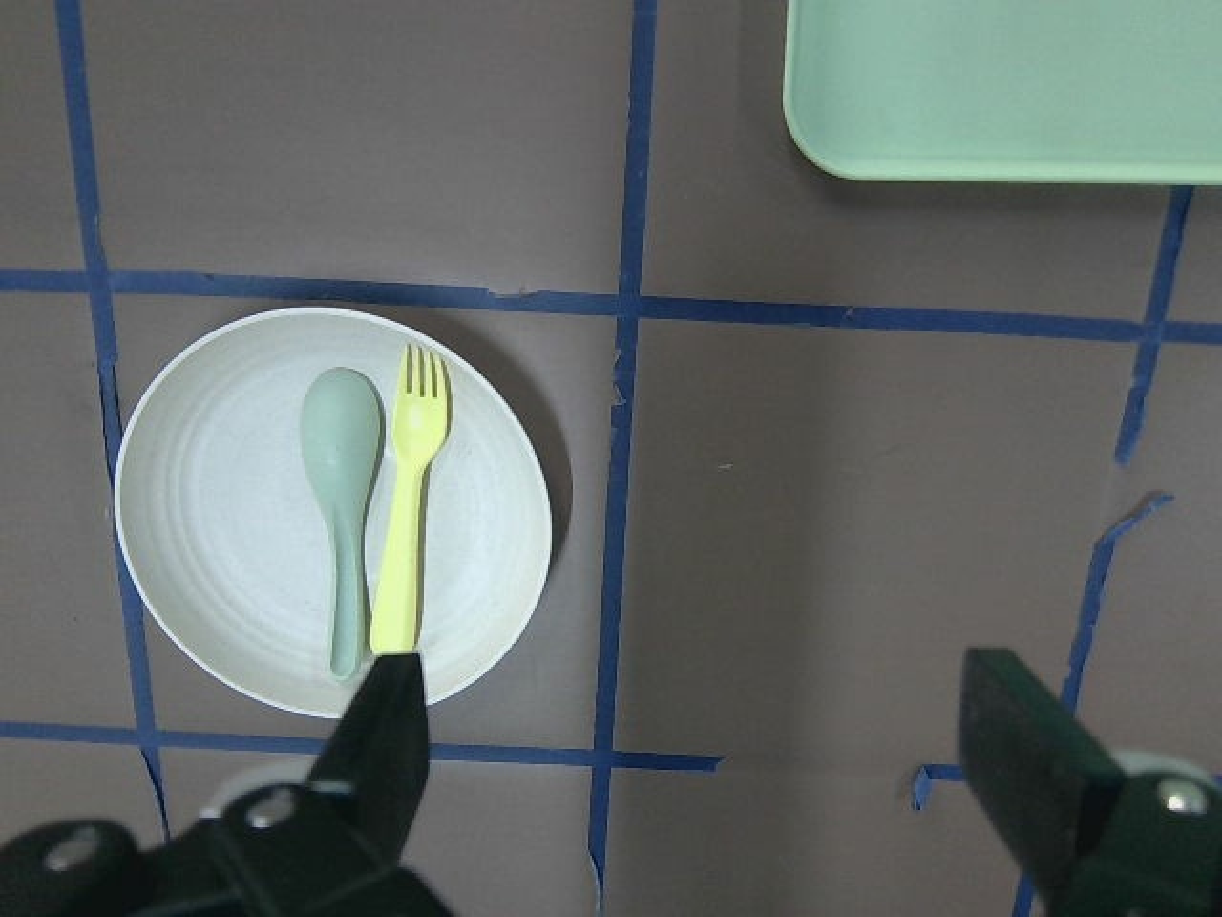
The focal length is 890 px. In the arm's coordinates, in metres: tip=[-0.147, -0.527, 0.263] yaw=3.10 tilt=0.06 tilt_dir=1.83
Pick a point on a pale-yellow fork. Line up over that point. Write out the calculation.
Pale-yellow fork: pixel (405, 501)
Where the gripper would land: (653, 391)
Error right in the picture ≈ -0.117 m
Error up in the picture ≈ -0.049 m
Picture right, in the arm's axes = (cos(yaw), sin(yaw)) = (cos(3.10), sin(3.10)) = (-0.999, 0.042)
Picture up, in the arm's axes = (-sin(yaw), cos(yaw)) = (-0.042, -0.999)
Move = error right × picture right + error up × picture up = -0.117 × (-0.999, 0.042) + (-0.049) × (-0.042, -0.999) = (0.119, 0.044) m
New position = tip + move = (-0.147, -0.527) + (0.119, 0.044) = (-0.028, -0.483) m
Length of the move = √(0.119² + 0.044²) = 0.127 m
Lined up to begin with (within 0.02 m)? 0.127 ≥ 0.02, so no
